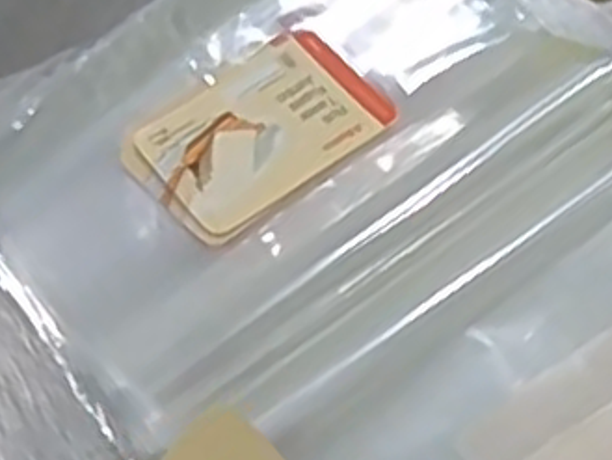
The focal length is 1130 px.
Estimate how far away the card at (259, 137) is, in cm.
63.4
